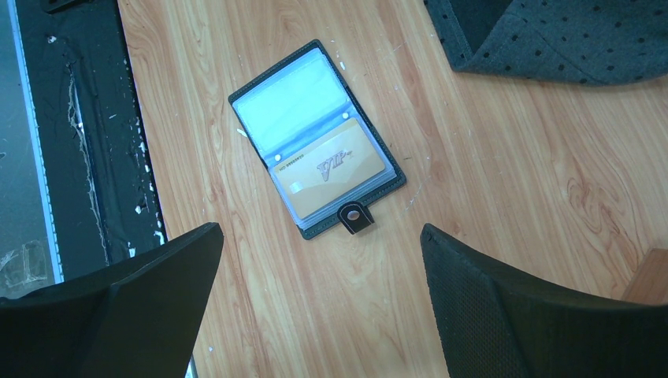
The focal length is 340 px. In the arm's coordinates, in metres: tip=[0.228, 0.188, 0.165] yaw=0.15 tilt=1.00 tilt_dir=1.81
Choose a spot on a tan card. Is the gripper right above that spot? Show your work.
Tan card: pixel (339, 161)
Where the gripper would land: (347, 230)
Gap right in the image ~ -0.006 m
Gap up in the image ~ 0.059 m
Image right, in the arm's axes = (cos(yaw), sin(yaw)) = (cos(0.15), sin(0.15)) = (0.989, 0.149)
Image up, in the arm's axes = (-sin(yaw), cos(yaw)) = (-0.149, 0.989)
Move = gap right * image right + gap up * image up = -0.006 * (0.989, 0.149) + 0.059 * (-0.149, 0.989) = (-0.015, 0.057) m
Target = tip + move = (0.228, 0.188) + (-0.015, 0.057) = (0.213, 0.245) m
Length of the move = sqrt((-0.015)**2 + 0.057**2) = 0.059 m
Lined up (within 0.02 m)? 0.059 >= 0.02, so no
